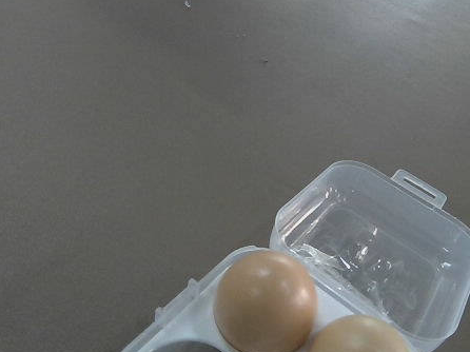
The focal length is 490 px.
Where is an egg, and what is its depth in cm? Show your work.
Location: (265, 309)
Edge pixels: (217, 289), (313, 318)
Span in pixels = √((313 − 217)² + (318 − 289)²) = 100 px
Actual span ≈ 4.0 cm
Depth = focal length × actual span / span in pixels = 490 × 4.0 / 100 = 19.6 cm
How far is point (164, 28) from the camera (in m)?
0.407
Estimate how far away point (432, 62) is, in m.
0.505
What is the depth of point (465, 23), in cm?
61.7
